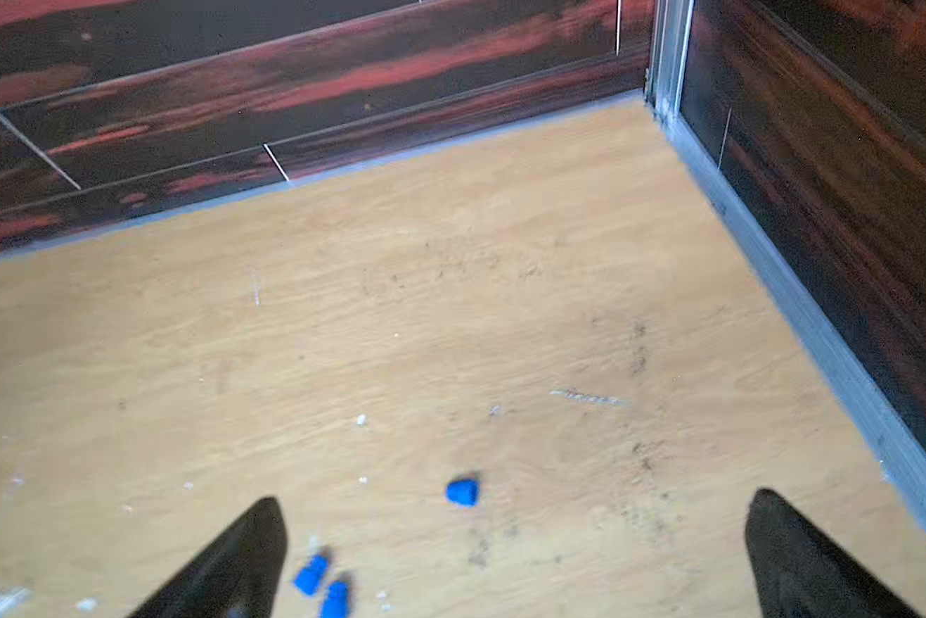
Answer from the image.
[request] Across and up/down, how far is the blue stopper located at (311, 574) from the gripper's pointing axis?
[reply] 13.0 cm to the left, 23.0 cm down.
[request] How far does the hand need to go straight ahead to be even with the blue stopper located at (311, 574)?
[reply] About 12.6 cm.
